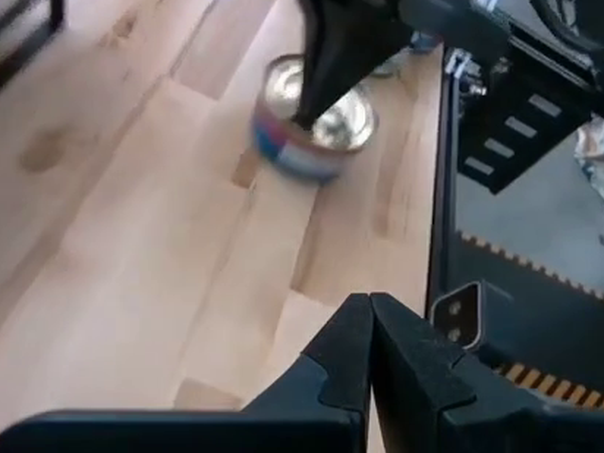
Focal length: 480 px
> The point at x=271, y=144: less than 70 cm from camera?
yep
